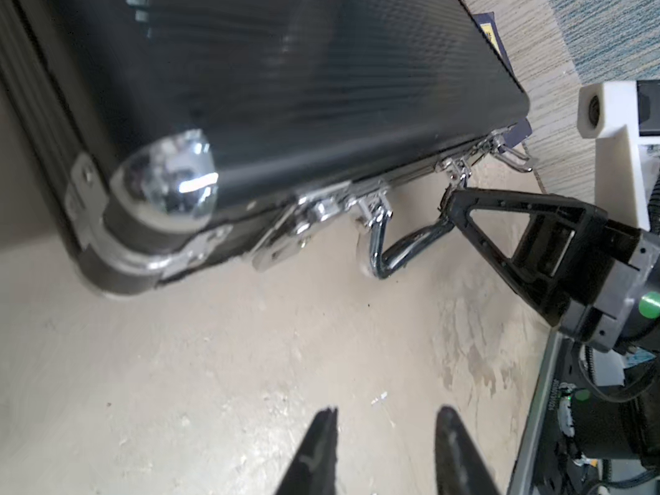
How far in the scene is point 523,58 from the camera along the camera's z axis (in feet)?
1.928

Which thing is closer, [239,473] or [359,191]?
[359,191]

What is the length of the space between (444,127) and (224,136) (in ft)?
0.370

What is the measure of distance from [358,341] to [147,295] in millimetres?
123

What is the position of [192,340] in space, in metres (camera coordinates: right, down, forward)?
(-0.057, 0.035, 0.198)

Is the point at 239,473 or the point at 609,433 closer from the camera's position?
the point at 239,473

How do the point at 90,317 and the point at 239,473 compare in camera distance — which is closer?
the point at 90,317

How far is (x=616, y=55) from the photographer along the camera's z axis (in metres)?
0.509

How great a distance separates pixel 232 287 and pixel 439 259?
18.9 centimetres

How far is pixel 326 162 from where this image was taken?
0.128m

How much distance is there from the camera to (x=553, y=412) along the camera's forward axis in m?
0.409

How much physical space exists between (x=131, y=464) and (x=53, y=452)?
1.01 inches

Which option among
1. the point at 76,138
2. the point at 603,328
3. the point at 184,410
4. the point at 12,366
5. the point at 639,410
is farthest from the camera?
the point at 639,410

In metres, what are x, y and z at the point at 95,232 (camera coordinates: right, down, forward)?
(-0.052, -0.004, 0.103)

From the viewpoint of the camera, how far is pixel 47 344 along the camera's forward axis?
0.542ft

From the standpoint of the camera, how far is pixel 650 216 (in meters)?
0.220

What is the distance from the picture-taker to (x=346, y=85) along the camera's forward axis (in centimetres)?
14.3

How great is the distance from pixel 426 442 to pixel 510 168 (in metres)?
0.352

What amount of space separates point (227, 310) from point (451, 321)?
0.193 metres

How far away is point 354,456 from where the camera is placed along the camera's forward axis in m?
0.243

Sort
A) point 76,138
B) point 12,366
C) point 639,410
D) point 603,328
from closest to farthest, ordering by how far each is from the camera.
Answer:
point 76,138, point 12,366, point 603,328, point 639,410

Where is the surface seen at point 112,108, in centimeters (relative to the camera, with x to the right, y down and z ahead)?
(-4.6, -2.9, 9.5)

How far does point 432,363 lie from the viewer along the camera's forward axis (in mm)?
308
